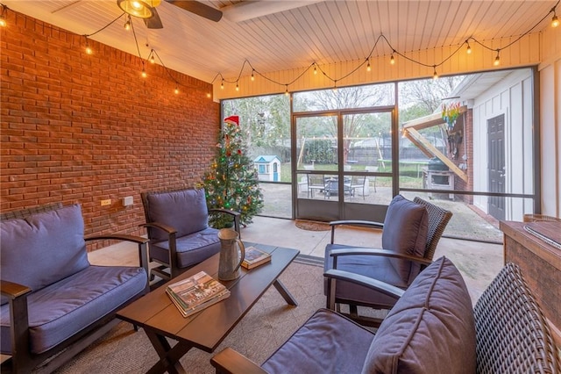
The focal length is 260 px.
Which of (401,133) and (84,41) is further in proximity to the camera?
(401,133)

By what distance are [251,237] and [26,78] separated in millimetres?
3335

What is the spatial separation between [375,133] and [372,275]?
3.19 metres

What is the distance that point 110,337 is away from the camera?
1.91 meters

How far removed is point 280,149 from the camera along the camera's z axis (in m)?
5.30

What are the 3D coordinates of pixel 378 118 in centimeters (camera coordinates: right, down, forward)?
(169, -119, 451)

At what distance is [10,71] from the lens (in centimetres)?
275

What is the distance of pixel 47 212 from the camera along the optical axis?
197 centimetres

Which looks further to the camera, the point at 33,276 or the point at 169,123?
the point at 169,123

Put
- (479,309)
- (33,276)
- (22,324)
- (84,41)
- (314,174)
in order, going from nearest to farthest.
(479,309)
(22,324)
(33,276)
(84,41)
(314,174)

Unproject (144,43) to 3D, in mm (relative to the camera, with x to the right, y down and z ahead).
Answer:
(-1941, -2041, 3725)

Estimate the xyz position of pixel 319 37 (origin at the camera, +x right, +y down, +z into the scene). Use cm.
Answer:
(53, -205, 359)

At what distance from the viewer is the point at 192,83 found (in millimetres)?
5012

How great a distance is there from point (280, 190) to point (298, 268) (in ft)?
8.33

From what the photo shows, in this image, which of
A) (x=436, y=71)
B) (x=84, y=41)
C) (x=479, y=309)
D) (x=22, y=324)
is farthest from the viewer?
(x=436, y=71)

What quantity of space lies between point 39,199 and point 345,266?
3452mm

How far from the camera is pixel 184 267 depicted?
250cm

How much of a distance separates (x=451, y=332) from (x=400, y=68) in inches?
172

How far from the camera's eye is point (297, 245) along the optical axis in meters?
3.80

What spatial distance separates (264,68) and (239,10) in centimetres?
200

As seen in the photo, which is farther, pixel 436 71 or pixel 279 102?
pixel 279 102

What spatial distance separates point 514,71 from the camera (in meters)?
3.73

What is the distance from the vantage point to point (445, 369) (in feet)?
2.09
